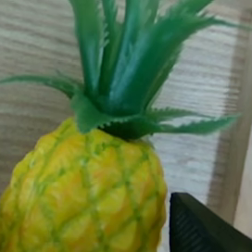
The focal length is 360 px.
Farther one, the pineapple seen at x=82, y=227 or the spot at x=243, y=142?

The spot at x=243, y=142.

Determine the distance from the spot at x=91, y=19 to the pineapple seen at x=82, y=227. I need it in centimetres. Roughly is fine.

6 cm.

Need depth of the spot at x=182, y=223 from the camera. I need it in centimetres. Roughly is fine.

11 cm.

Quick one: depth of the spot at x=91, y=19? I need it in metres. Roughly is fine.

0.11 m.

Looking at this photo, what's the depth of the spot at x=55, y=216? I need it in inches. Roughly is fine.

4 in.

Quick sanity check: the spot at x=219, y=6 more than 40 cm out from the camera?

Nope.

